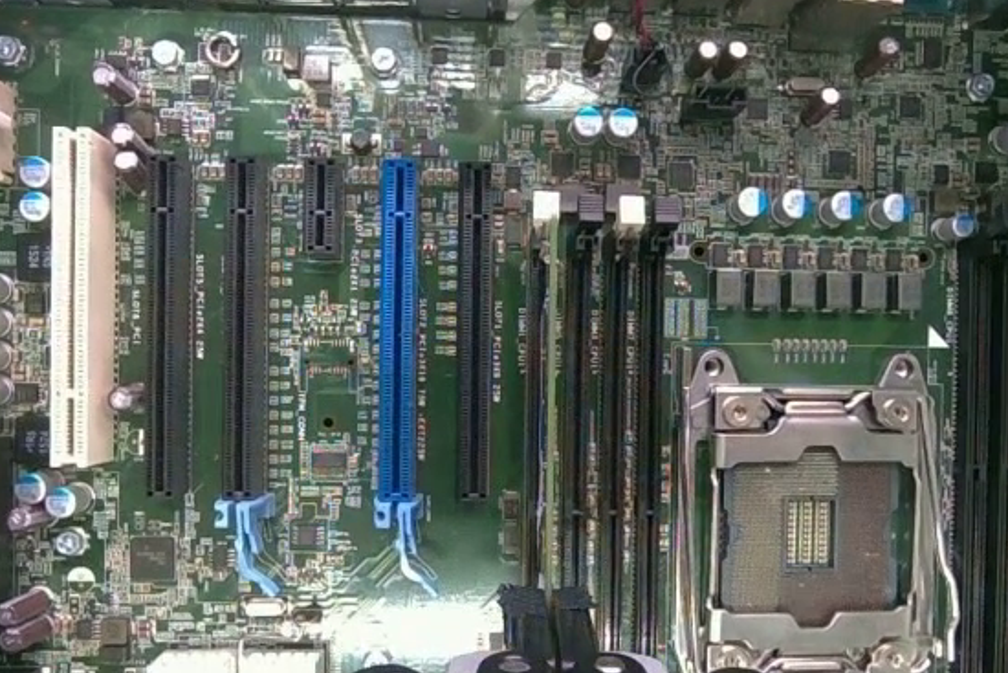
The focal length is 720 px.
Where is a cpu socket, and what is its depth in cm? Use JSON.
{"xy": [809, 569], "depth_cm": 20.4}
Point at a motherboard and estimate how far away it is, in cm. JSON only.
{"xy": [411, 321], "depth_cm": 19.5}
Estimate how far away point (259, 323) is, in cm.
19.6
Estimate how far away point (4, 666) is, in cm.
19.3
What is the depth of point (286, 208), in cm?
19.8
